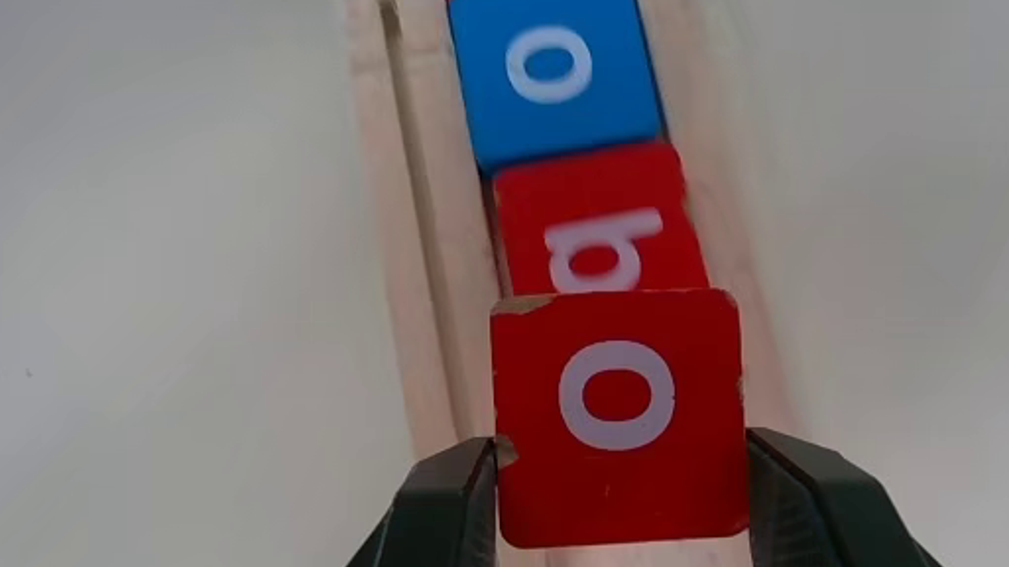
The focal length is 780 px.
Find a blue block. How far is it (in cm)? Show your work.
Position in the image: (555, 65)
Endpoints: (463, 83), (645, 50)
Size in pixels = √((645 - 463)² + (83 - 50)²) = 185 px
Real size ≈ 3.3 cm
Distance from the camera = focal length · real size / size in pixels = 780 · 3.3 / 185 = 13.9 cm
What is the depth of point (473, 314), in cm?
13.5
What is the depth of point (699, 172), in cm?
13.6
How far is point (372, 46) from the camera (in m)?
0.15
